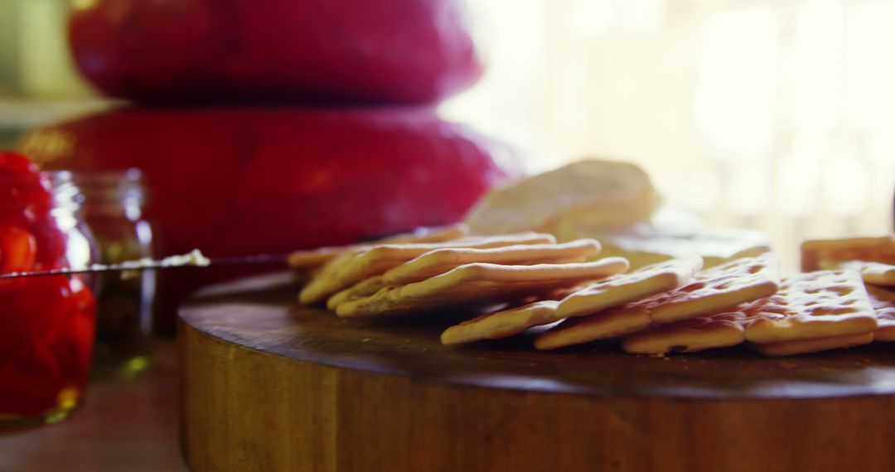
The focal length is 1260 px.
[request] I'm checking: the jar of pickled vegetables at <119, 287> further than 1.3 meters from the camera?
[reply] nope
[request] In this image, which is closer: the surface at <186, 90> or the surface at <241, 403>?
[reply] the surface at <241, 403>
[request] If you measured straight from the surface at <186, 90> to the jar of pickled vegetables at <119, 287> with a ruler, what would you get in metres?
[reply] approximately 0.128 meters
